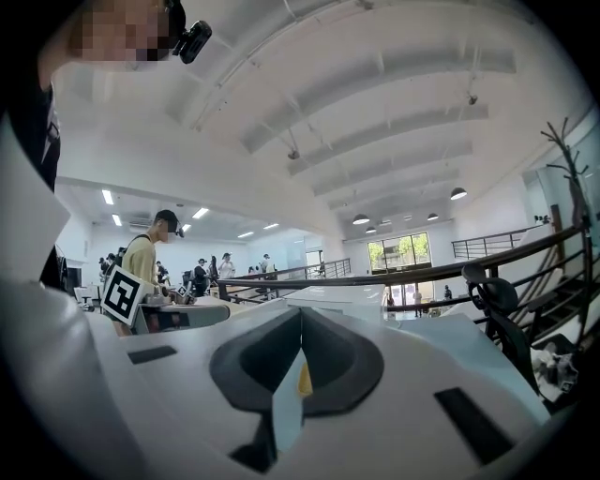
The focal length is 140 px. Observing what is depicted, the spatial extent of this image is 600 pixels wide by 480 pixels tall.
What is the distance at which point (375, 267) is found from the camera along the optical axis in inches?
204.40

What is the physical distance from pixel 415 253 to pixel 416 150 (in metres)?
3.662

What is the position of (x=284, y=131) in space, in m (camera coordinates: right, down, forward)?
(-0.333, -2.012, 2.304)

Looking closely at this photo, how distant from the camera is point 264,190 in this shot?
302.2cm

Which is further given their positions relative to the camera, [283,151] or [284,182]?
[284,182]

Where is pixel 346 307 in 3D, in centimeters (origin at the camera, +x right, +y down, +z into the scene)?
(16.2, 25.3, 47.5)

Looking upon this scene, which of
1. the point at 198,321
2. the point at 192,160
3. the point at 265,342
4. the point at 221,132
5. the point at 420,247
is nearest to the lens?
the point at 265,342

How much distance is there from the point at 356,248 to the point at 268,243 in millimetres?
3601

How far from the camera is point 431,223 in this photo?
4351 millimetres

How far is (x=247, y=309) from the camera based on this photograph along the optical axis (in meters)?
0.488

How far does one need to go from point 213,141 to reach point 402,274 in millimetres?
3271

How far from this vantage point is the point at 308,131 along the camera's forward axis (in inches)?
98.84

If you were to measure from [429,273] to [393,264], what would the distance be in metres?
5.100

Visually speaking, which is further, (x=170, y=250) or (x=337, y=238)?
(x=337, y=238)

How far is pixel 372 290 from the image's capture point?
0.575 m

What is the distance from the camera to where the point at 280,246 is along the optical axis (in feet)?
17.993

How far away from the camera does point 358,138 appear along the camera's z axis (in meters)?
2.783

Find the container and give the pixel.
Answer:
[305, 378]
